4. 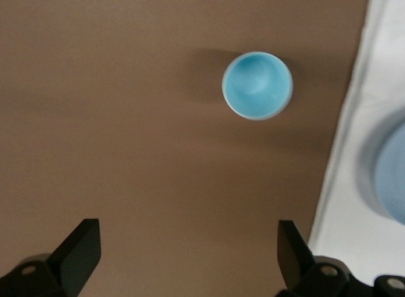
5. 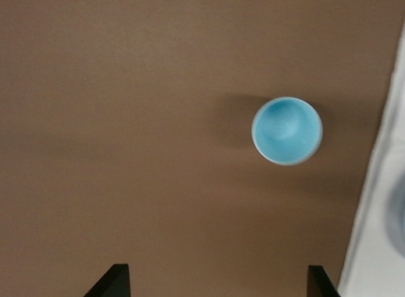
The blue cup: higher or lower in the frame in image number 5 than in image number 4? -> lower
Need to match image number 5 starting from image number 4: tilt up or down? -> up
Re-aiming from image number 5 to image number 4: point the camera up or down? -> down
